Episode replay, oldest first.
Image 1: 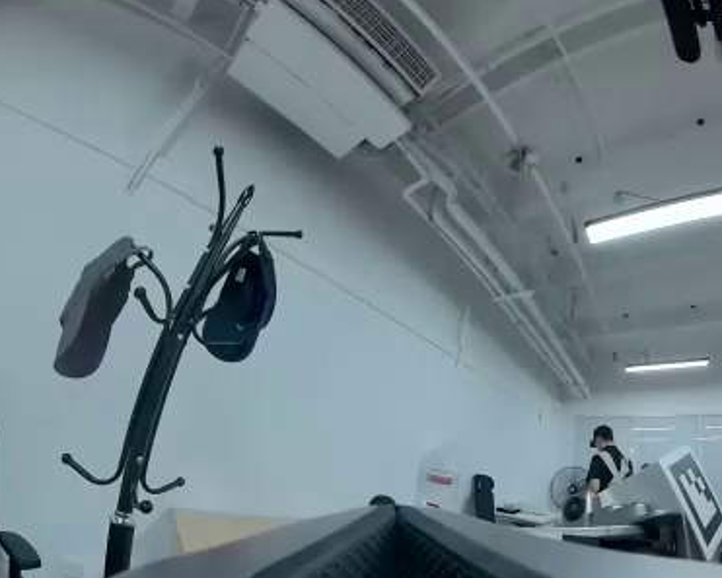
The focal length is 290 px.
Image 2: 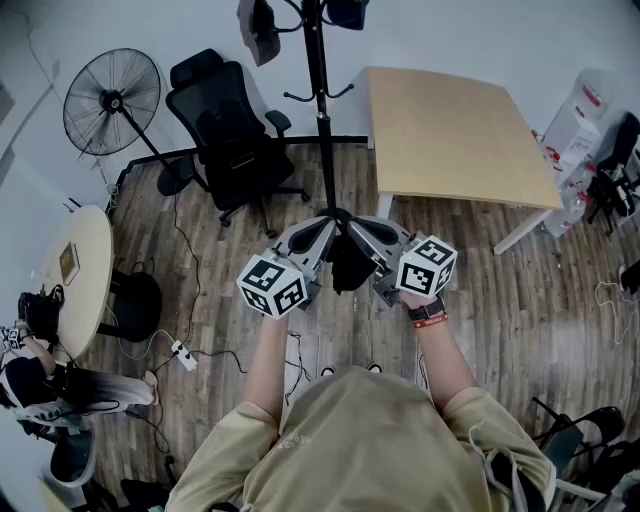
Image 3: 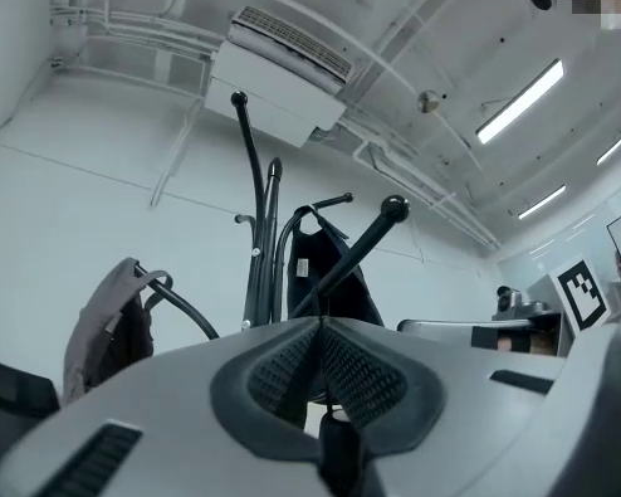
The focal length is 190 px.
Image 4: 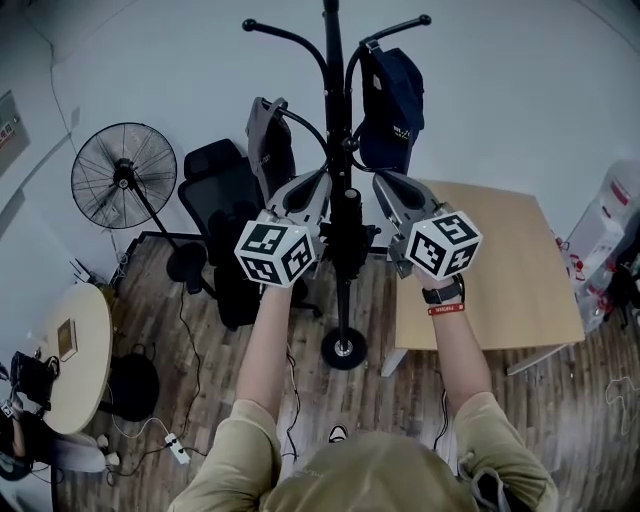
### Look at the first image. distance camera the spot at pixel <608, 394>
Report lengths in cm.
388 cm

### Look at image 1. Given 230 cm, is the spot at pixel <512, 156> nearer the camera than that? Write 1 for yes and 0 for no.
1

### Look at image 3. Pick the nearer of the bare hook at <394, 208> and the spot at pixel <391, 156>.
The bare hook at <394, 208>

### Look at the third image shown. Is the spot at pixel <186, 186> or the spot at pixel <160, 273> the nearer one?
The spot at pixel <160, 273>

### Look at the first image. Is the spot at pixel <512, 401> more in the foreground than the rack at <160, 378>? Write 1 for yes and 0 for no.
0

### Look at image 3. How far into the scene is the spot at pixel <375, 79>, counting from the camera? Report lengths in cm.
139 cm

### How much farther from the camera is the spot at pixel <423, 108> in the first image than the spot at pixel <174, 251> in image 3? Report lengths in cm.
96 cm

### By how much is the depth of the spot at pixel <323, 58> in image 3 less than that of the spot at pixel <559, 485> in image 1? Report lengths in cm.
233 cm

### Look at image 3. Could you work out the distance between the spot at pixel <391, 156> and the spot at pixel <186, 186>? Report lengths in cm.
167 cm

